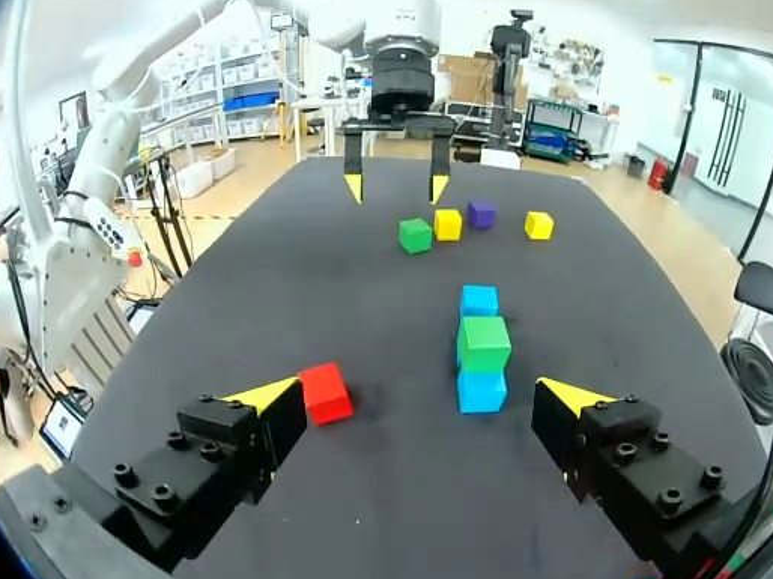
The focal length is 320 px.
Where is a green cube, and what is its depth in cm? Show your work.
Location: (483, 339)
Edges: (484, 316), (484, 372)
Apparent size = 372 - 316 = 56 px
True size ≈ 3.9 cm
Distance = focal length · true size / apparent size = 320 · 3.9 / 56 = 22.3 cm
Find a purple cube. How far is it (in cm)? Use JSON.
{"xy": [478, 208], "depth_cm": 44.4}
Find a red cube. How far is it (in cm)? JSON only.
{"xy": [325, 394], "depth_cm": 19.2}
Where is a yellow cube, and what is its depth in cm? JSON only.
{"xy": [445, 218], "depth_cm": 40.7}
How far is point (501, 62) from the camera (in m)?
2.09
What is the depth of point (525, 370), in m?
0.26
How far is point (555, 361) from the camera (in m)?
0.27
